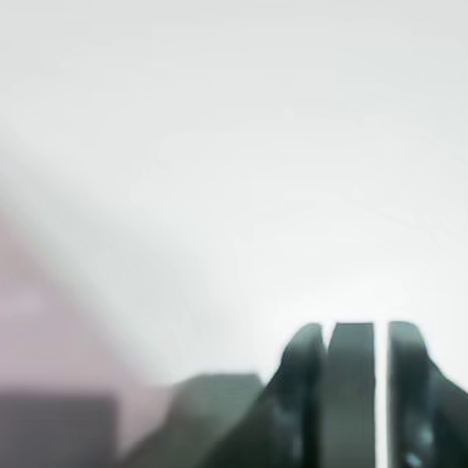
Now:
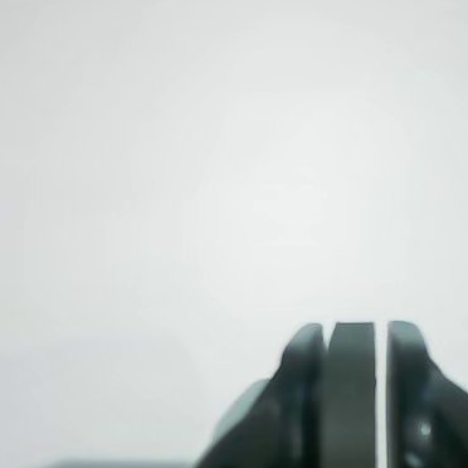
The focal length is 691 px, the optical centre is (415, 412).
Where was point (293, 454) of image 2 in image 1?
on the gripper
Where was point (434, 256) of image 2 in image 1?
out of view
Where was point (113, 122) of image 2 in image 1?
out of view
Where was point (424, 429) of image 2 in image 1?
on the gripper
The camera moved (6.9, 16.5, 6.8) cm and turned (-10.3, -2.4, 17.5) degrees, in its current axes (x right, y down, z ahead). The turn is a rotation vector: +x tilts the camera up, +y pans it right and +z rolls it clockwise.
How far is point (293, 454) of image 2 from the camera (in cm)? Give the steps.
Match in image 1: it moves with the camera, so can't triangulate
Depth by eye ≈ 9.2 cm
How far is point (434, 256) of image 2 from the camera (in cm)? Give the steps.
Match in image 1: out of view, so can't triangulate
Depth by eye ≈ 15.5 cm
